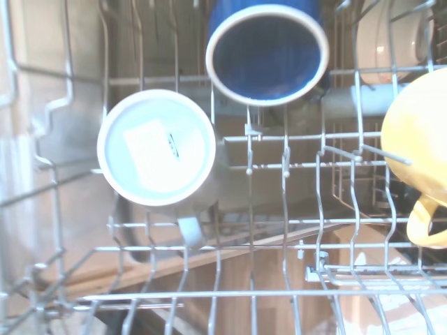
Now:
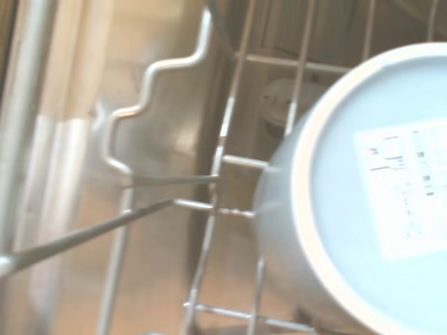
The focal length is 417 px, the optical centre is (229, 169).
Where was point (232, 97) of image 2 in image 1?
[105, 105]
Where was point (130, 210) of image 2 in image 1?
[54, 181]
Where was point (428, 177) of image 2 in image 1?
[153, 143]
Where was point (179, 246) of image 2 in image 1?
[106, 197]
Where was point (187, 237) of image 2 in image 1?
[110, 191]
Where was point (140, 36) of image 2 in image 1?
[46, 76]
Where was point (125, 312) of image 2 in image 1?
[83, 242]
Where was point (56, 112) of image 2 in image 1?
[8, 133]
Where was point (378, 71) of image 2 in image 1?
[126, 104]
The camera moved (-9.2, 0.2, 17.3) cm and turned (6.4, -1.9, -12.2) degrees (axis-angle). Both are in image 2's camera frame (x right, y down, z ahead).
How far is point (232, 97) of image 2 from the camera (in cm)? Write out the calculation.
Same point in image 1: (105, 105)
Lens distortion: small
With the camera's turn undone = (105, 105) rotated by (-6.4, 1.9, 12.2) degrees = (132, 129)
Disparity in x = 132 − 232 = -100 px
Pixels from centre = 132 − 229 = -97 px
Depth = (focal length × move right − pixels from centre × move ahead) ÷ disparity = (417 × (-9.2) − (-97) × 17.3) ÷ (-100) = (-3836.4 − (-1678.1)) ÷ (-100) = -2158.3 ÷ (-100) = 21.6 cm
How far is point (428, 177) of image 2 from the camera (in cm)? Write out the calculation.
Same point in image 1: (153, 143)
Lens distortion: small
With the camera's turn undone = (153, 143) rotated by (-6.4, 1.9, 12.2) degrees = (170, 175)
Disparity in x = 170 − 428 = -258 px
Pixels from centre = 170 − 229 = -59 px
Depth = (focal length × move right − pixels from centre × move ahead) ÷ disparity = (417 × (-9.2) − (-59) × 17.3) ÷ (-258) = (-3836.4 − (-1020.7)) ÷ (-258) = -2815.7 ÷ (-258) = 10.9 cm
